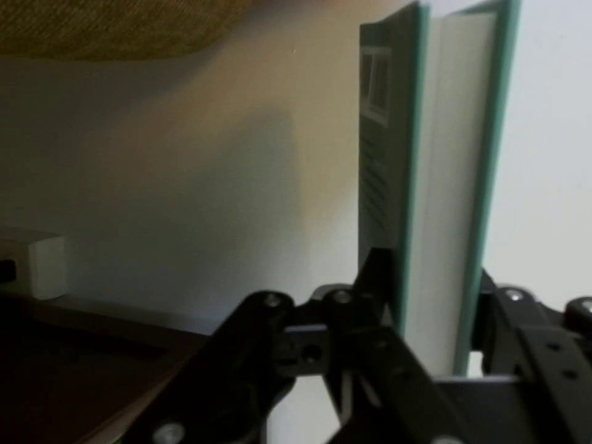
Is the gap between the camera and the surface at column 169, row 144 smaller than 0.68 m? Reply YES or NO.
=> YES
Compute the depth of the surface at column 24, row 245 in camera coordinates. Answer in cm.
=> ~50.2 cm
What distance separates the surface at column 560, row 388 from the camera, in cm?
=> ~8.1 cm
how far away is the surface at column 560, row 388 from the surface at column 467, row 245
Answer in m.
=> ~0.054 m
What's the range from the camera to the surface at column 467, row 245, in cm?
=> ~12.9 cm
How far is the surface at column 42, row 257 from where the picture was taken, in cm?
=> ~51.6 cm
